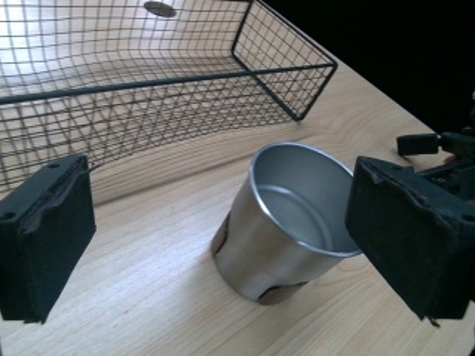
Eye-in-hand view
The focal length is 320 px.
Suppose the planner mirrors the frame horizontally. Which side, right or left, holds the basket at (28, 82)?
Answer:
Right.
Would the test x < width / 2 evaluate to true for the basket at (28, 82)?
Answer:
Yes.
